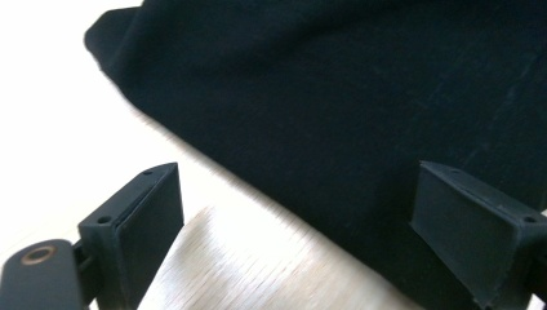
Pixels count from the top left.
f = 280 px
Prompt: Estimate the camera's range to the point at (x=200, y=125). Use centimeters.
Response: about 12.1 centimeters

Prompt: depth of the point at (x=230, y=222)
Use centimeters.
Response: about 11.6 centimeters

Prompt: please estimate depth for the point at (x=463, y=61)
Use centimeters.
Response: about 12.0 centimeters

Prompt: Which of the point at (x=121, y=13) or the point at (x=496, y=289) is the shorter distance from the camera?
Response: the point at (x=496, y=289)

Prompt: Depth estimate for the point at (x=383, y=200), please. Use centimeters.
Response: about 9.7 centimeters

